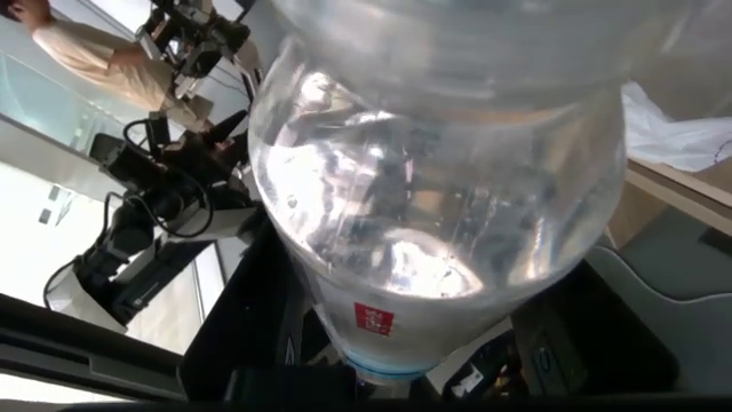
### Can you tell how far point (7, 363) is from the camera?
~10.5 in

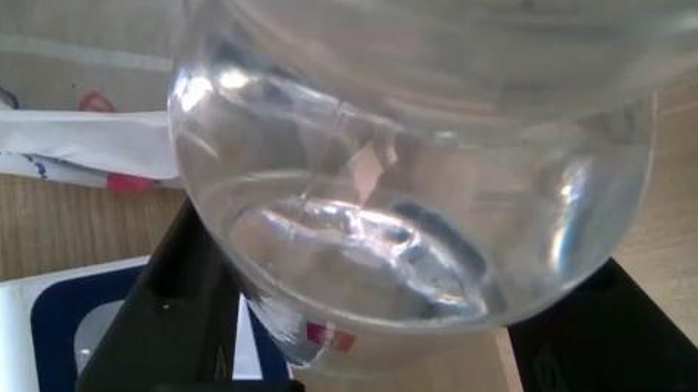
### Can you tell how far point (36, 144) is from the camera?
~7.3 in

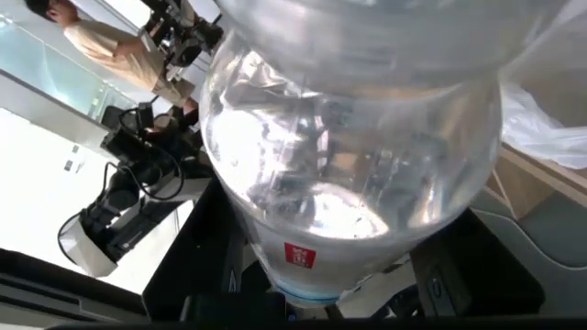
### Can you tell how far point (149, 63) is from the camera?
~70.4 in

